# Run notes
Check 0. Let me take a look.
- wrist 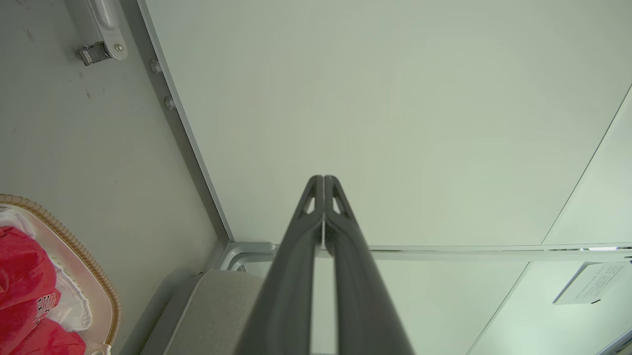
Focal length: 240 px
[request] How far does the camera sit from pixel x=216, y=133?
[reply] 0.680 m
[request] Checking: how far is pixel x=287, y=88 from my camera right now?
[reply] 0.596 m
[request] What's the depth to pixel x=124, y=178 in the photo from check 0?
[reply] 0.549 m
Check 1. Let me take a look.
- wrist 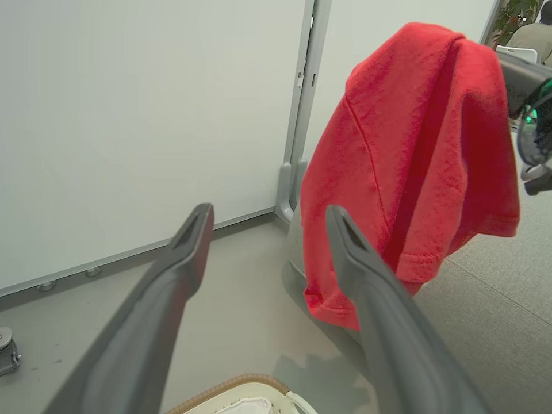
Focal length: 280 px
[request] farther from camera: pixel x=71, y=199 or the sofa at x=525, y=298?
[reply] pixel x=71, y=199
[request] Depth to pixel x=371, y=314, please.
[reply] 0.071 m
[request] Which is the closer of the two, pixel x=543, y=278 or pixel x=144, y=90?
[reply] pixel x=543, y=278
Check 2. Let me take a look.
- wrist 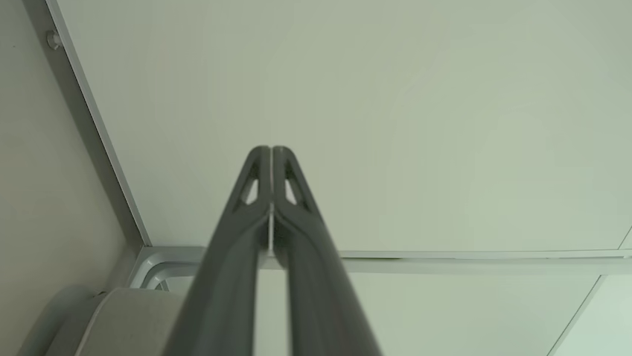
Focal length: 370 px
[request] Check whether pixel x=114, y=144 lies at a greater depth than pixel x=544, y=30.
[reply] yes
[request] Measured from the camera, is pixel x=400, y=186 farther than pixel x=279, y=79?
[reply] yes
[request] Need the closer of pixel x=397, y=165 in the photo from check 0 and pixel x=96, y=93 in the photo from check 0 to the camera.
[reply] pixel x=96, y=93 in the photo from check 0
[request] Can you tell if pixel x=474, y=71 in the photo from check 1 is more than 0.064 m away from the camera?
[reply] yes
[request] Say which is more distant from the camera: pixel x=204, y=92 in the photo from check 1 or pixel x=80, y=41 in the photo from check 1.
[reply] pixel x=204, y=92 in the photo from check 1
